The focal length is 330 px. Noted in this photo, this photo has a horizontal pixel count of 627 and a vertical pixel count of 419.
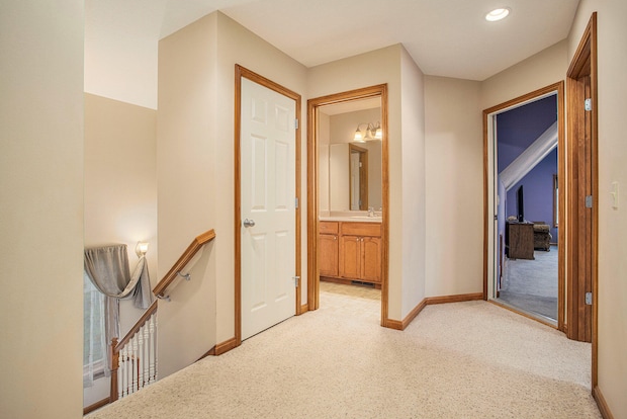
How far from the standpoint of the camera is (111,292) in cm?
421

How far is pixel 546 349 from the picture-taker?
7.81 feet

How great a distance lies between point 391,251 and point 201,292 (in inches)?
60.9

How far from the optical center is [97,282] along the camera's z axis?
4061 mm

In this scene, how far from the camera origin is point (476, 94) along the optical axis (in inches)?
141

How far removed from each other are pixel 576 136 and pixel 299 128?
2.22 metres

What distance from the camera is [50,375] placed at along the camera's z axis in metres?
1.11

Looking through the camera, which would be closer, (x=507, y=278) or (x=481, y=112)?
(x=481, y=112)

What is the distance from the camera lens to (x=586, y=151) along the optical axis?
97.0 inches

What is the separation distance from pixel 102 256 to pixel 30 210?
3.61m

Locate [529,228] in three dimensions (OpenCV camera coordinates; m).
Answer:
(4.26, 0.37, 6.52)

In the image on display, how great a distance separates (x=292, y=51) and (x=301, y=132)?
0.70 m

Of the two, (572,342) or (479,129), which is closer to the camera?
(572,342)

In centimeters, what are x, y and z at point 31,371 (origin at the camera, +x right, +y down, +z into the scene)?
(-90, 52, 106)

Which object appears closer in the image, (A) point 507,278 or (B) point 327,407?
(B) point 327,407

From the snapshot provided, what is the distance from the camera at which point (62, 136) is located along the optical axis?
1.15 metres

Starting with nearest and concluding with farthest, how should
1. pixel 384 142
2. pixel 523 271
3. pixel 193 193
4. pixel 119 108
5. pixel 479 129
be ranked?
pixel 193 193, pixel 384 142, pixel 479 129, pixel 119 108, pixel 523 271

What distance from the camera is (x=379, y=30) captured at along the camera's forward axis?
256 centimetres

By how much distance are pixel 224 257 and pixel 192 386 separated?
2.64 ft

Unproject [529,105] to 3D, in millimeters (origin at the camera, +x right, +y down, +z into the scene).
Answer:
(2699, -1296, 4126)

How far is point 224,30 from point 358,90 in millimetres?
1218

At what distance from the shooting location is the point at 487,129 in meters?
3.53

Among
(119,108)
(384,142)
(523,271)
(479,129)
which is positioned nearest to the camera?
(384,142)
